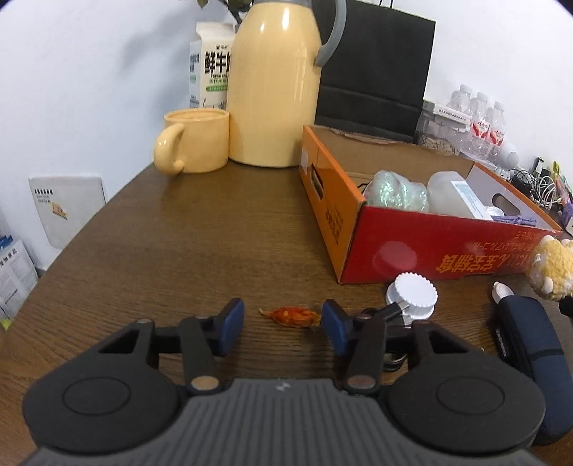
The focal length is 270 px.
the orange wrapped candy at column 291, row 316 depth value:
16.2 centimeters
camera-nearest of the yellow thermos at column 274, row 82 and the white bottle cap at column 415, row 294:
The white bottle cap
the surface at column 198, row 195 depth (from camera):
30.1 centimeters
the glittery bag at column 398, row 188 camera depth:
23.9 centimeters
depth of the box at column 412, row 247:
18.3 centimeters
